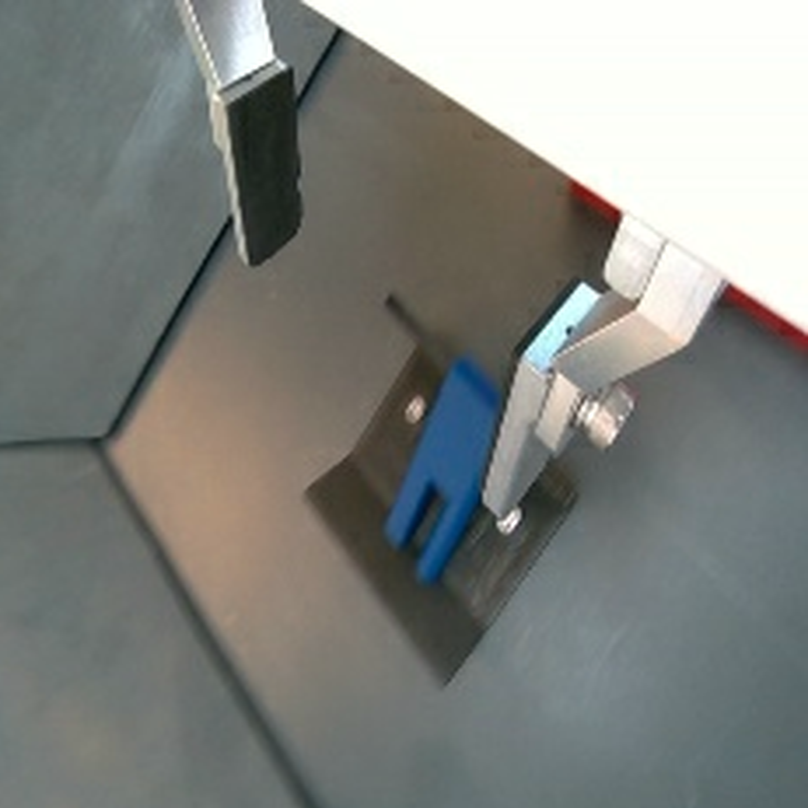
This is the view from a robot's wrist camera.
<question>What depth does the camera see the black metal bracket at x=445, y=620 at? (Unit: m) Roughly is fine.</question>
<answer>Estimated at 0.32m.</answer>
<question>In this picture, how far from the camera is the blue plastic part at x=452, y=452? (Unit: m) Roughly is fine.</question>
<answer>It's roughly 0.28m from the lens.</answer>
